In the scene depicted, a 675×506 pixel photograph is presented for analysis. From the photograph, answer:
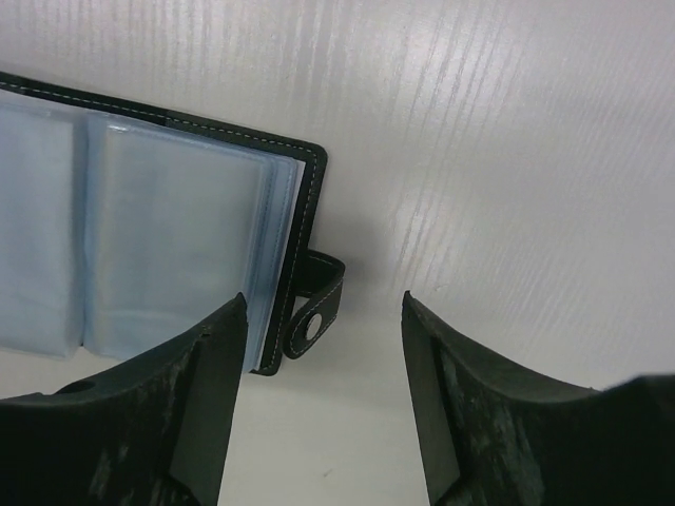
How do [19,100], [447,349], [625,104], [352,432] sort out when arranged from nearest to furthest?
[447,349]
[19,100]
[625,104]
[352,432]

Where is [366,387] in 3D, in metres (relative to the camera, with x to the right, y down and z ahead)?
(0.012, 0.063, 0.198)

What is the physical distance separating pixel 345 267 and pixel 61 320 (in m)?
0.114

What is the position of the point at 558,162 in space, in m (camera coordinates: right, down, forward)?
(0.086, -0.036, 0.162)

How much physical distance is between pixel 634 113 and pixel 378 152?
100mm

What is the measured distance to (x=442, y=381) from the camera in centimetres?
8.9

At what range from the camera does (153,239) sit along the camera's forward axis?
0.153 m

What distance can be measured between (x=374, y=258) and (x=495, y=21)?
9.6 centimetres

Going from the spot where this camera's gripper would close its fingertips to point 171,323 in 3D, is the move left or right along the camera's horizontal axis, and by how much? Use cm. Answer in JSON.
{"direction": "left", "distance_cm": 6.2}

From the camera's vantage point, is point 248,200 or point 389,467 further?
point 389,467

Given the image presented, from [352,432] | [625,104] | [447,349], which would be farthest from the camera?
[352,432]

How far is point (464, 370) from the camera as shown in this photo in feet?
0.272

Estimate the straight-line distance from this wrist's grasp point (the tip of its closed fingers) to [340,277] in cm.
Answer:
2.2

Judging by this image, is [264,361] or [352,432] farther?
[352,432]

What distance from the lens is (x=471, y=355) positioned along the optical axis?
0.302 feet

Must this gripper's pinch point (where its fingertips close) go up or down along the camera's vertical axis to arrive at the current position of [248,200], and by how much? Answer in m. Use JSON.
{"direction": "up", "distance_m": 0.040}

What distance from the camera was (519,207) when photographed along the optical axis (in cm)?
16.8

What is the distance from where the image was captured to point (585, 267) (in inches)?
7.13

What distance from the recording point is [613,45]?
147 mm

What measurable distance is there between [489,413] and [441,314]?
4.90 inches

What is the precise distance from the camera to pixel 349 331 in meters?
0.185

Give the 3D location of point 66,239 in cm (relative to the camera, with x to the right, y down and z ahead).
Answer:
(-10.0, -0.6, 14.9)

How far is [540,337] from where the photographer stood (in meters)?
0.194

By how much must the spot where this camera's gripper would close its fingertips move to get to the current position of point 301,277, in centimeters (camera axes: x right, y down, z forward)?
(-1.0, -1.1, 1.9)

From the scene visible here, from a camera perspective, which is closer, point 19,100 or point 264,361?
point 19,100

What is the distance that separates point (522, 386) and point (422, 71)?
0.115m

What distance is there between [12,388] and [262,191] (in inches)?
5.91
